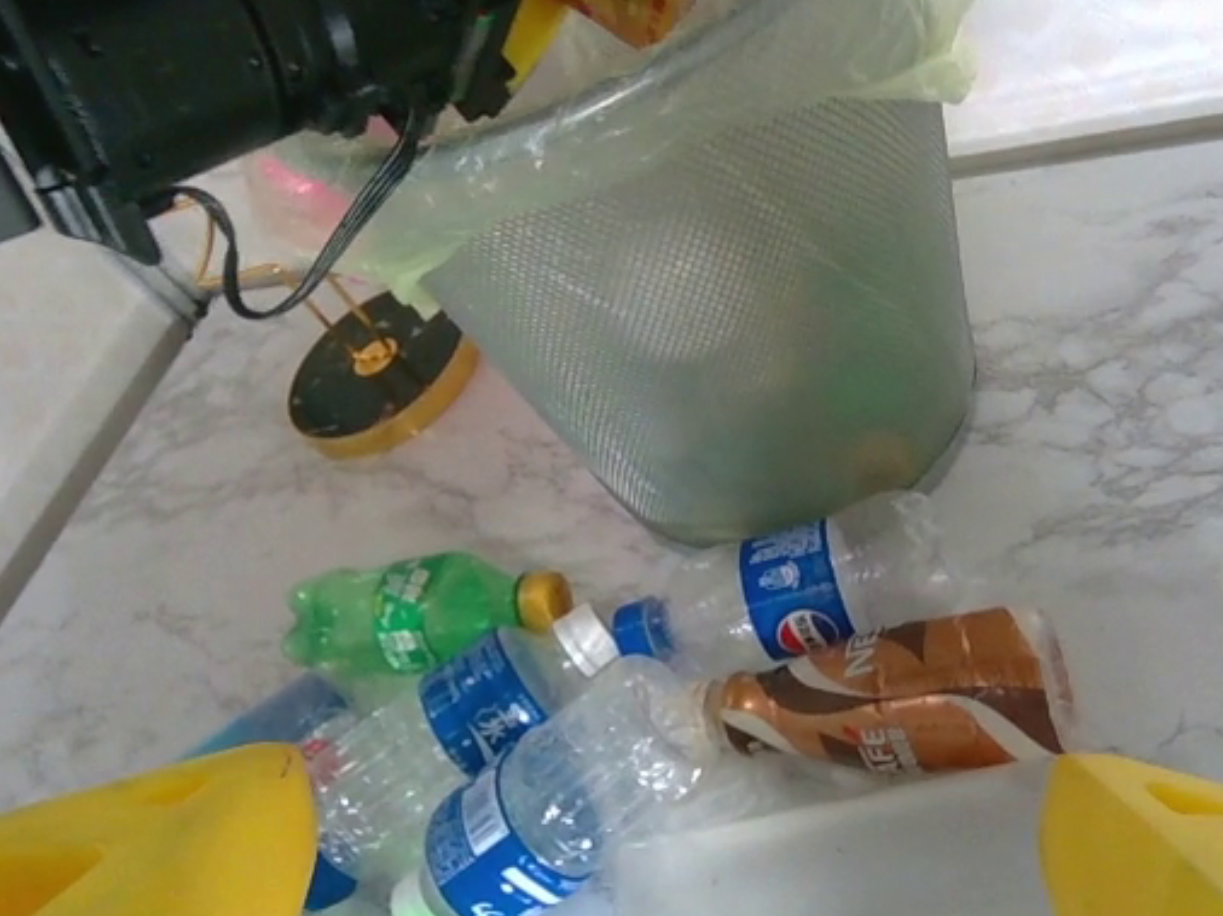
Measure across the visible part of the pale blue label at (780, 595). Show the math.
Real size: about 3.9 cm
Edge pixels: (748, 605), (835, 581)
Apparent size = sqrt((835 - 748)^2 + (605 - 581)^2) = 90 px
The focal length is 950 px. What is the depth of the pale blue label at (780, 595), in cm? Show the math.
Distance from the camera = focal length * real size / apparent size = 950 * 3.9 / 90 = 41.2 cm
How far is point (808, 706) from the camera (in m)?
0.381
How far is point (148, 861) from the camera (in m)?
0.068
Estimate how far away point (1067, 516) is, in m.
0.440
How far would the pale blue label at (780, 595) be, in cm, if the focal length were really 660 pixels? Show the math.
Distance from the camera = focal length * real size / apparent size = 660 * 3.9 / 90 = 28.6 cm
